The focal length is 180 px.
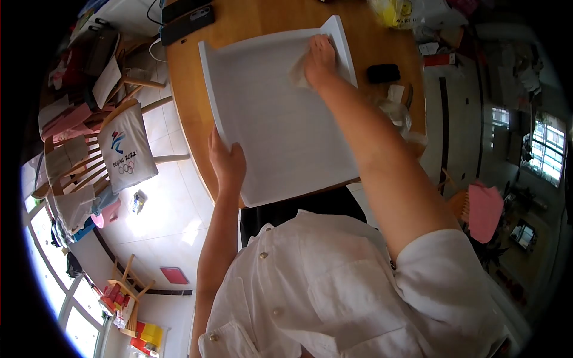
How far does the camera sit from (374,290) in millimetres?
135

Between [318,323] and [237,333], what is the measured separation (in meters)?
0.091

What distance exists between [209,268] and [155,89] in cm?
142.8

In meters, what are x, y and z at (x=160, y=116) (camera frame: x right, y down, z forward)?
(-1.051, -0.501, 1.006)

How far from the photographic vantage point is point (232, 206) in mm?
314

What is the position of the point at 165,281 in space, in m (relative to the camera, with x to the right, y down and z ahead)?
(-1.840, 1.343, 1.705)

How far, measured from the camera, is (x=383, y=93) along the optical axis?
465 millimetres

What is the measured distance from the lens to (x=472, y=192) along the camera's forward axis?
129.3cm

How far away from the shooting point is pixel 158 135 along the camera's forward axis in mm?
1047

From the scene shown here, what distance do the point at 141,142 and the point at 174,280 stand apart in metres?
2.030

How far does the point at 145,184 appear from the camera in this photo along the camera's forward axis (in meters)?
1.224

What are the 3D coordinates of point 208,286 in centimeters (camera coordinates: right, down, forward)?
(-15.8, 17.7, 24.8)

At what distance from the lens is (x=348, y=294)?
0.481 feet

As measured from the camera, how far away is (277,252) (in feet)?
0.774

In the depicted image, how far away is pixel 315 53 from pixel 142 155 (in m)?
0.881

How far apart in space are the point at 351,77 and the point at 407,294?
1.215 ft

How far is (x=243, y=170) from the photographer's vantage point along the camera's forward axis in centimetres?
32.8
